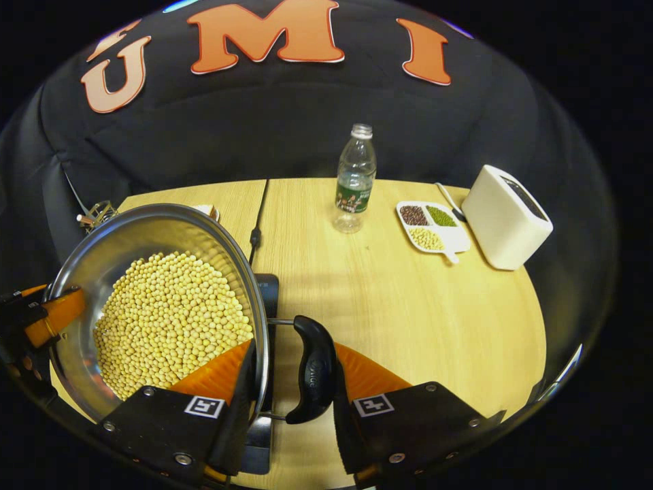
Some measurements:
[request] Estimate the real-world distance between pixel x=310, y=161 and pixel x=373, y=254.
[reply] 333 millimetres
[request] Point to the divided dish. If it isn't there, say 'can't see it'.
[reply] x=433, y=228
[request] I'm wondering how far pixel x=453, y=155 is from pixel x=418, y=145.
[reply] 135 millimetres
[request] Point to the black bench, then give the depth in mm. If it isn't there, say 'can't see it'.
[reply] can't see it
